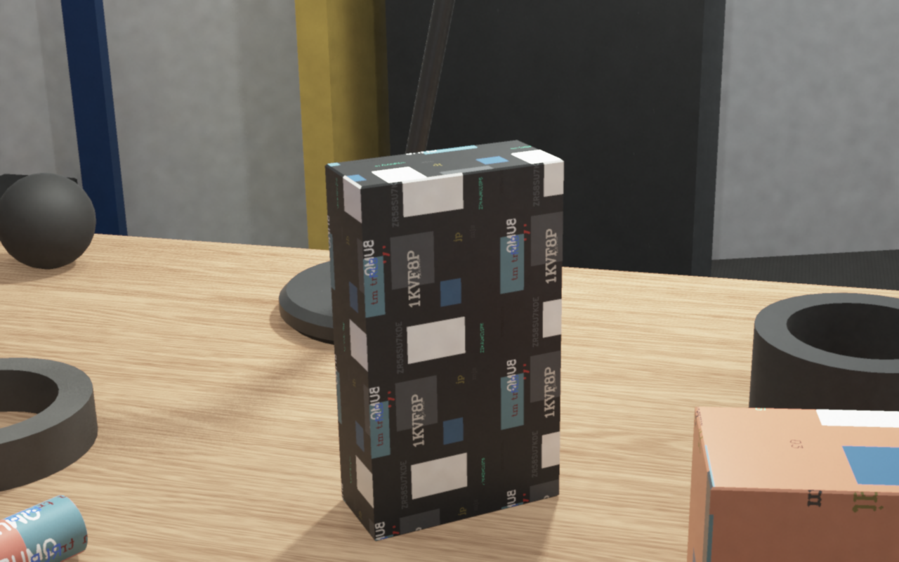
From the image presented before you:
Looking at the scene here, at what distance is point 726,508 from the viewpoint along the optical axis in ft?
1.42

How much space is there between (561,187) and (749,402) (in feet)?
0.65

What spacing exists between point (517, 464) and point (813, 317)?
0.663 feet

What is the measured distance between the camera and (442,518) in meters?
0.56

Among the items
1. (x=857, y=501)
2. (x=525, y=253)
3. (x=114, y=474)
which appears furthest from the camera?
(x=114, y=474)

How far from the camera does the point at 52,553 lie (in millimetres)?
520

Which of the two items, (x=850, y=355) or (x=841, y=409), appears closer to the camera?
(x=841, y=409)

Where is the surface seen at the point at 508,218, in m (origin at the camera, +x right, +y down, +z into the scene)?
(0.024, -0.026, 0.526)

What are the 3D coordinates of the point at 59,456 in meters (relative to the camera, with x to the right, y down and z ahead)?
(-0.186, 0.083, 0.610)

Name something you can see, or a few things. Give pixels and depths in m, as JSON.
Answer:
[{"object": "ball", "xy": [46, 220], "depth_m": 0.858}]

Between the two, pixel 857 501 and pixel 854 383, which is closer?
pixel 857 501

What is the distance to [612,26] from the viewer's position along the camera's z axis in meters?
2.10

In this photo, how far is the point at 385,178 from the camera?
506 mm

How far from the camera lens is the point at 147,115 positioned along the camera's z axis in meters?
3.03

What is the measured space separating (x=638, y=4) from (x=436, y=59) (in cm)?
140.4

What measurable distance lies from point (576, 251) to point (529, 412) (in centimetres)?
169.9

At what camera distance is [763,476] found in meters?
0.44

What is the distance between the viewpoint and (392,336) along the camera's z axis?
20.45 inches
